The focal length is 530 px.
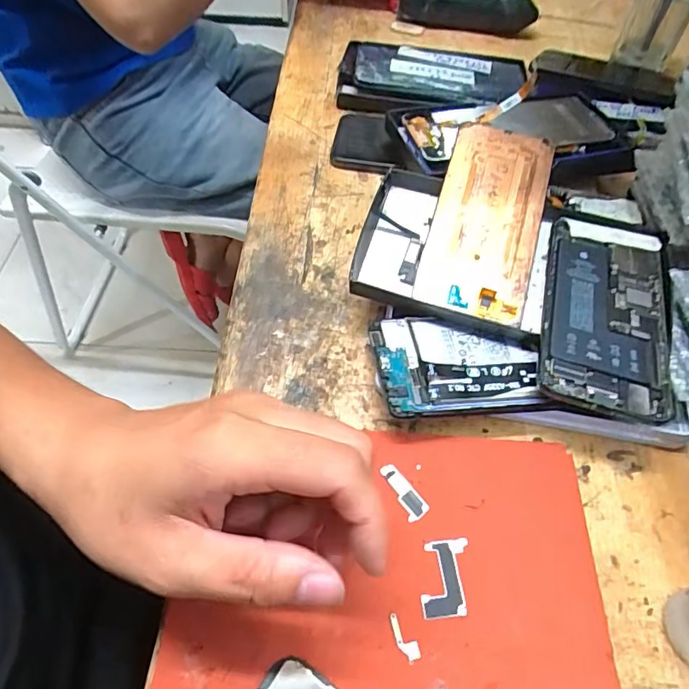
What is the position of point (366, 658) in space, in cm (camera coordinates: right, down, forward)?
(1.0, 14.1, 23.6)

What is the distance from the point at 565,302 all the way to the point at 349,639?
0.22m

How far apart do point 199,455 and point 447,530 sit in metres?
0.14

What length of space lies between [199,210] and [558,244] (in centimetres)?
59.6

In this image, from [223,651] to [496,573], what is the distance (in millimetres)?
133

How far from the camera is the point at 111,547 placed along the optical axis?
0.20 m

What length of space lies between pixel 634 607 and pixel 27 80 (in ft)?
2.73

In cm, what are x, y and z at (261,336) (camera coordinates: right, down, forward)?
(-5.4, -0.5, 33.9)

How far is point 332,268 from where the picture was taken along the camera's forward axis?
1.224 ft

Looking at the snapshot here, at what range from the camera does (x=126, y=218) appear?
0.83 metres

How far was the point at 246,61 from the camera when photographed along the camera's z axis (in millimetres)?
830

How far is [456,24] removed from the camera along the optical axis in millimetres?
532

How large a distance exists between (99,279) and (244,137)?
0.65 m

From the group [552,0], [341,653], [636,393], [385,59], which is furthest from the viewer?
[552,0]

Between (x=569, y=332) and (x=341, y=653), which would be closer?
(x=341, y=653)

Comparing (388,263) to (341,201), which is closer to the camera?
(388,263)

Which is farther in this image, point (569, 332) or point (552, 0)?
point (552, 0)

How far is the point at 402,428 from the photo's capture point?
0.31 m

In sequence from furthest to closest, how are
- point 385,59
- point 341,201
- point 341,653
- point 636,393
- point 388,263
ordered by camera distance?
point 385,59 → point 341,201 → point 388,263 → point 636,393 → point 341,653

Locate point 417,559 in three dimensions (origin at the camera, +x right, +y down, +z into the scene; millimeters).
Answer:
(36, 106, 259)

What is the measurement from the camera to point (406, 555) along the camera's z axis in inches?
10.19

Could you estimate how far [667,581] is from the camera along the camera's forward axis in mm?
261

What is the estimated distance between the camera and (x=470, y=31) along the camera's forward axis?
21.07 inches
